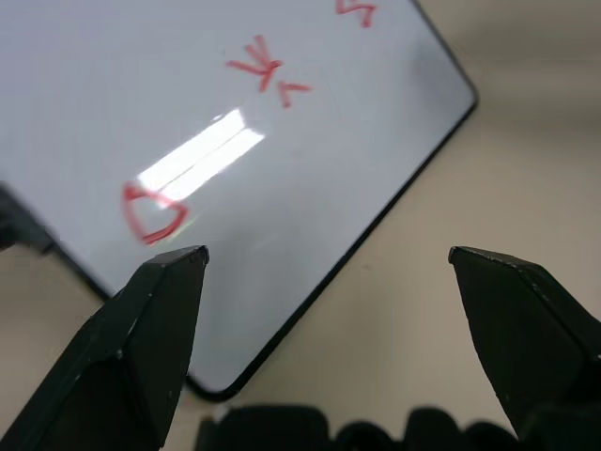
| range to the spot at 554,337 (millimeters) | 65 |
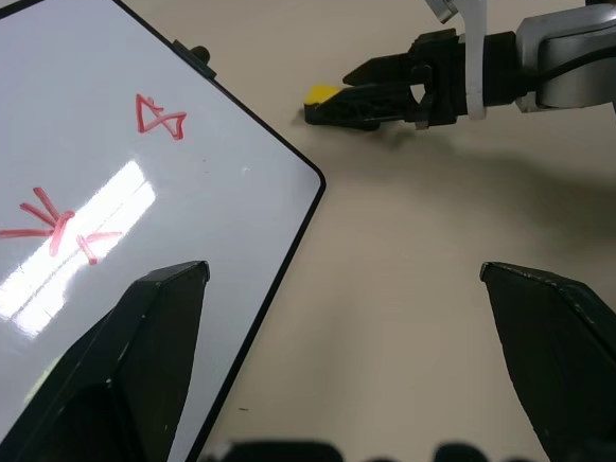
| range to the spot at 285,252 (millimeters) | 255 |
